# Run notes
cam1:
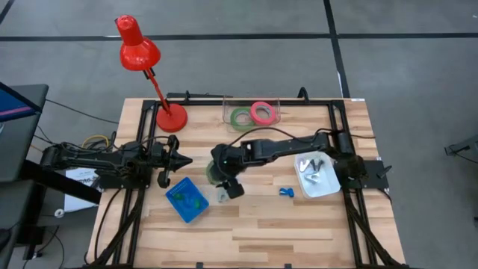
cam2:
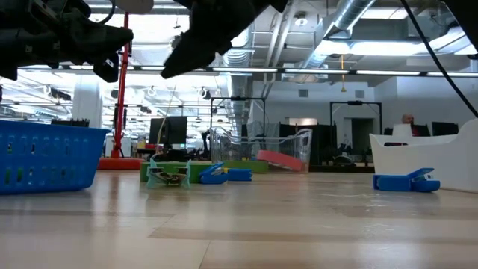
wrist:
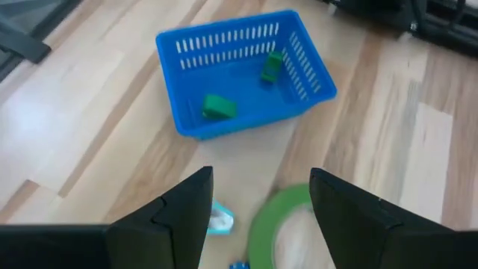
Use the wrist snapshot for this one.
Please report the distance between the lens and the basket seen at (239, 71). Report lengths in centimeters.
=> Approximately 29.4cm.
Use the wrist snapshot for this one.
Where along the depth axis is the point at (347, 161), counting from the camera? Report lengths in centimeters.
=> Approximately 26.5cm.
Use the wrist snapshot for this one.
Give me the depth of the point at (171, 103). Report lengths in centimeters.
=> Approximately 20.9cm.
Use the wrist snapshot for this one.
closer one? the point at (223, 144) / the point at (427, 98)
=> The point at (223, 144).
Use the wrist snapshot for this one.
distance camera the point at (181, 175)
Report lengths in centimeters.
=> Approximately 24.7cm.
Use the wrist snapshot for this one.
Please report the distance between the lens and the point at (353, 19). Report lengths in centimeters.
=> Approximately 34.1cm.
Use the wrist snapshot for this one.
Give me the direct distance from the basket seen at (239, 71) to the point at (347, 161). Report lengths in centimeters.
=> Approximately 16.1cm.
